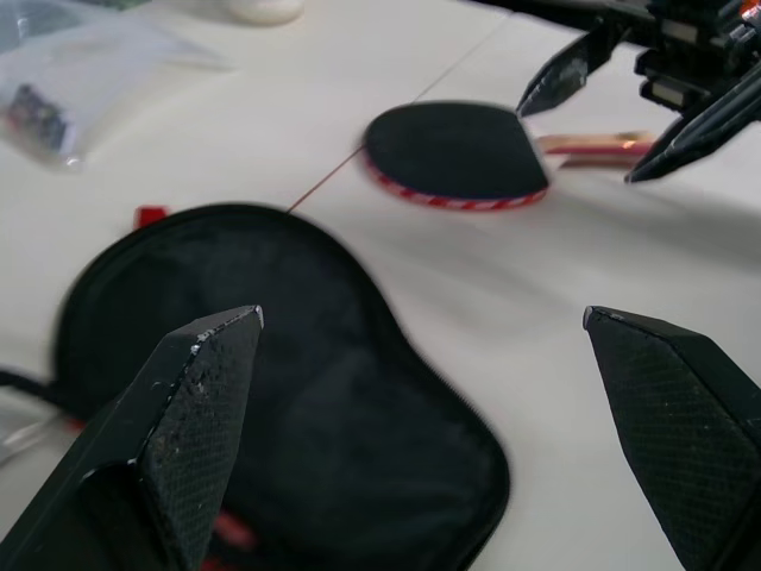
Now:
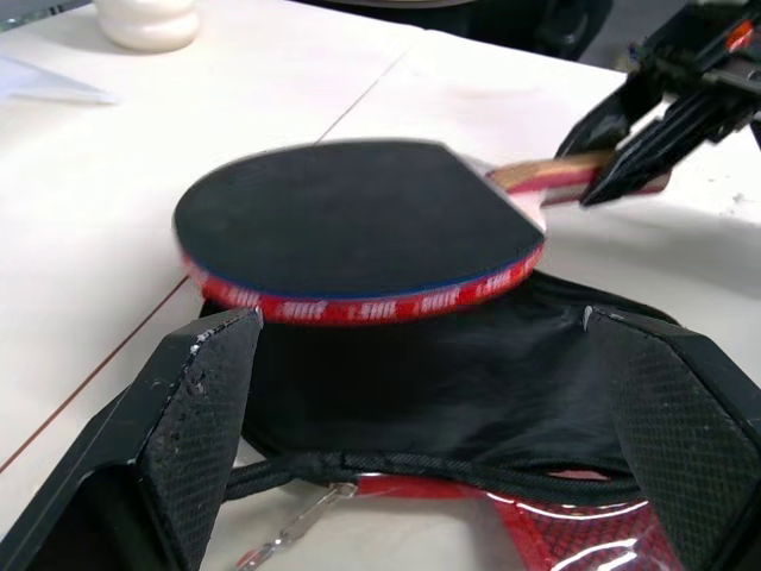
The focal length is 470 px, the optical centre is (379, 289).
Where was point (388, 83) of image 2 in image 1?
[470, 64]
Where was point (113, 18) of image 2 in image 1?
out of view
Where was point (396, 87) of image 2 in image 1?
[478, 67]
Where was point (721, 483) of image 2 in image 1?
on the gripper
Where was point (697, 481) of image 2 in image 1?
on the gripper
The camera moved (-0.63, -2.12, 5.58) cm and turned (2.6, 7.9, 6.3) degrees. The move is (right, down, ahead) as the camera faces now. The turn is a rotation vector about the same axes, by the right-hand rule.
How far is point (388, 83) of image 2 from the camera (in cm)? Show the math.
Match in image 1: (470, 64)
Lens distortion: small
Without the rotation = (470, 64) rotated by (-2.6, -7.9, -6.3) degrees = (380, 88)
Parallax in x = 380 - 388 = -8 px, too small to triangulate
Depth ≈ 47.7 cm
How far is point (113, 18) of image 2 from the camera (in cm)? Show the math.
Match in image 1: out of view, so can't triangulate
Depth ≈ 44.8 cm
